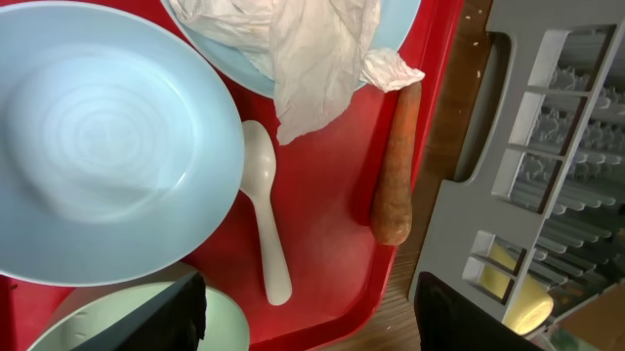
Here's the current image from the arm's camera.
The spot at pixel (320, 61) — depth?
18.2 cm
The spot at pixel (173, 222) — depth?
17.4 cm
The spot at pixel (71, 236) — depth?
15.7 cm
The spot at pixel (415, 90) — depth?
25.5 cm
